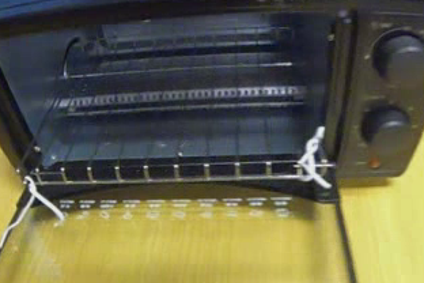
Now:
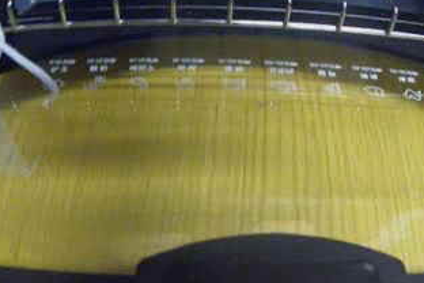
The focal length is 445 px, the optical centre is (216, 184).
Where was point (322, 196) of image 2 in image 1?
[210, 274]
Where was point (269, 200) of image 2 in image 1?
[179, 277]
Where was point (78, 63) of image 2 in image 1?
[75, 203]
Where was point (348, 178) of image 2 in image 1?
[228, 263]
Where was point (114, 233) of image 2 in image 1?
out of view
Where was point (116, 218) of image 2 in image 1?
out of view
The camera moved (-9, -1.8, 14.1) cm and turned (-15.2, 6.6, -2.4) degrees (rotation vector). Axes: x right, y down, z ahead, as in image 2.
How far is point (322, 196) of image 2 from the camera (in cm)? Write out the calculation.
In image 1: (210, 274)
Lens distortion: too large to triangulate
Depth by eye ≈ 18.8 cm
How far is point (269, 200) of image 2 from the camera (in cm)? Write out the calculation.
In image 1: (179, 277)
Lens distortion: too large to triangulate
Depth by eye ≈ 18.7 cm
